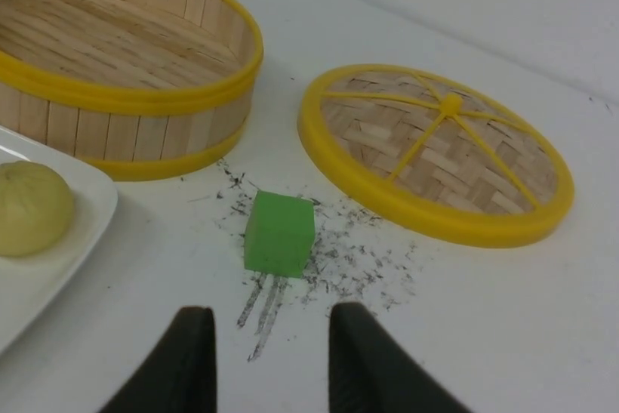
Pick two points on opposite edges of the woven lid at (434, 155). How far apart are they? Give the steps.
Physical size ≈ 20.9 cm
Endpoints: (304, 100), (566, 212)
Size in the image = √((566 − 304)² + (212 − 100)²) = 285 px
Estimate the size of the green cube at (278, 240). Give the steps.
Physical size ≈ 4.6 cm
Endpoints: (272, 273), (288, 196)
Size in the image = √((288 − 272)² + (273 − 196)²) = 79 px
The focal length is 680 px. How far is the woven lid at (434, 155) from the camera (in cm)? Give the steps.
Distance = focal length × physical size / size in the image = 680 × 20.9 / 285 = 49.9 cm
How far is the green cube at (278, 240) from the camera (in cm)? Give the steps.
Distance = focal length × physical size / size in the image = 680 × 4.6 / 79 = 39.6 cm
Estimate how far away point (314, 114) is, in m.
0.529
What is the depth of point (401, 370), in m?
0.091
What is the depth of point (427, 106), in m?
0.535
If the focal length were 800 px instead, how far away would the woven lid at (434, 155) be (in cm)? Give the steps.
Distance = focal length × physical size / size in the image = 800 × 20.9 / 285 = 58.7 cm
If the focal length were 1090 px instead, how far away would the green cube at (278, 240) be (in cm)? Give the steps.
Distance = focal length × physical size / size in the image = 1090 × 4.6 / 79 = 63.5 cm
